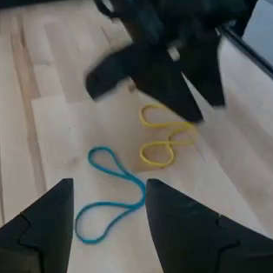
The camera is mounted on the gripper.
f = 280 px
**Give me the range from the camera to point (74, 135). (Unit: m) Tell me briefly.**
From the lens, point (74, 135) is about 0.311m away.

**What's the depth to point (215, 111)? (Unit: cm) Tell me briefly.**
Seen from the camera, point (215, 111) lies at a depth of 35.7cm.

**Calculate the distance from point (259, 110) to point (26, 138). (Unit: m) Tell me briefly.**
Straight-line distance, point (259, 110) to point (26, 138): 0.275m.

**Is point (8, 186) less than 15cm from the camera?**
No

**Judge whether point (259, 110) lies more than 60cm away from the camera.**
No

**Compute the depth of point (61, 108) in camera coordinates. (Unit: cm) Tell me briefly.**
From where the picture was taken, point (61, 108) is about 33.7cm away.

